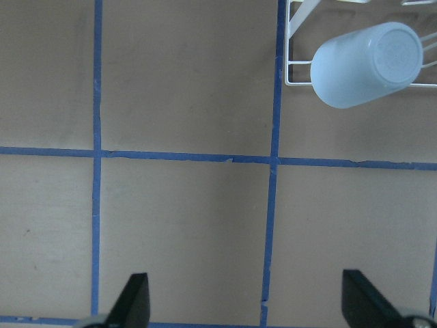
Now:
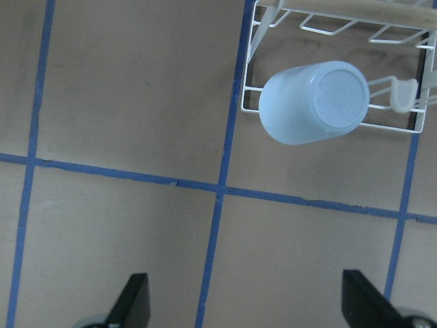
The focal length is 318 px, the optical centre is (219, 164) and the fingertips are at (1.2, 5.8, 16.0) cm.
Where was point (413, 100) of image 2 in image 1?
out of view
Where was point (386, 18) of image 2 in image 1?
out of view
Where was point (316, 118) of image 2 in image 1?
[378, 77]
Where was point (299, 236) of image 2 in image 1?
[351, 197]
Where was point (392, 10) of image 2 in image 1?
out of view
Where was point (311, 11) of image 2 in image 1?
out of view
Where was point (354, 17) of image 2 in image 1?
out of view
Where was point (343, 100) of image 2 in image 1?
[400, 57]
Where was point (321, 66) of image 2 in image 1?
[378, 28]
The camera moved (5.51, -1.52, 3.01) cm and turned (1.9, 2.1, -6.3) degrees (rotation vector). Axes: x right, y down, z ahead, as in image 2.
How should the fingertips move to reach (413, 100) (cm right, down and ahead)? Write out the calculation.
In image 1: out of view, so can't triangulate
Depth ≈ 24.7 cm
Right of the camera = (x - centre x) × depth / focal length = (413 - 219) × 24.7 / 318 = 15.1 cm
Down from the camera = (y - centre y) × depth / focal length = (100 - 164) × 24.7 / 318 = -5.0 cm
From the fingertips = (right, down, depth) - fingertips = (15.1, -5.0, 24.7) - (1.2, 5.8, 16.0) = (13.9, -10.8, 8.7) cm
If I closed now, would that point be between the fingertips? no
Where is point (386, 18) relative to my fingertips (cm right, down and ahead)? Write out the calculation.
In image 1: out of view, so can't triangulate
Depth ≈ 22.4 cm
Right of the camera = (x - centre x) × depth / focal length = (386 - 219) × 22.4 / 318 = 11.8 cm
Down from the camera = (y - centre y) × depth / focal length = (18 - 164) × 22.4 / 318 = -10.3 cm
From the fingertips = (right, down, depth) - fingertips = (11.8, -10.3, 22.4) - (1.2, 5.8, 16.0) = (10.6, -16.1, 6.4) cm
If I closed now, would that point be between the fingertips? no
